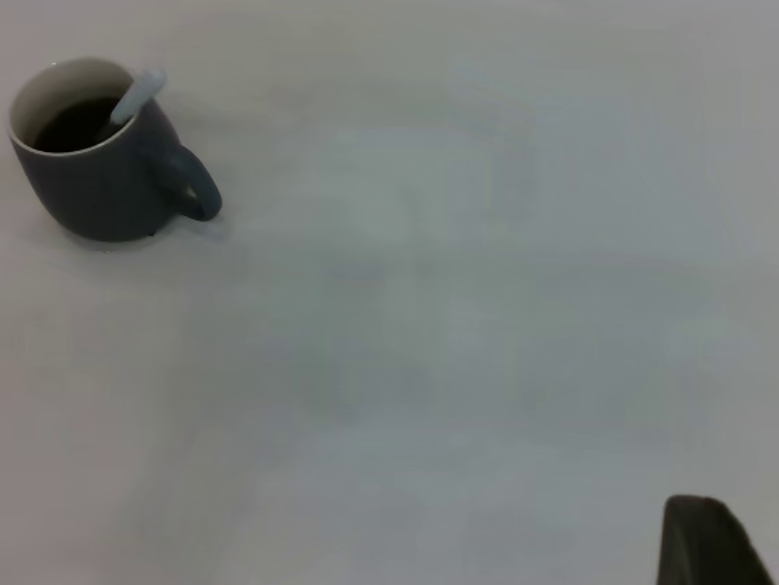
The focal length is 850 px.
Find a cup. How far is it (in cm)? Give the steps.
Location: (99, 189)
Opposite edges: (43, 206), (165, 115)
Apparent span = √((165 − 43)² + (206 − 115)²) = 152 px
Real span ≈ 9.8 cm
Distance from the camera = focal length × real span ÷ apparent span = 850 × 9.8 ÷ 152 = 54.8 cm
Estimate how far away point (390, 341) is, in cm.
53.9
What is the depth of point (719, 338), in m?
0.539
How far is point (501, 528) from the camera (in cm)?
47.8
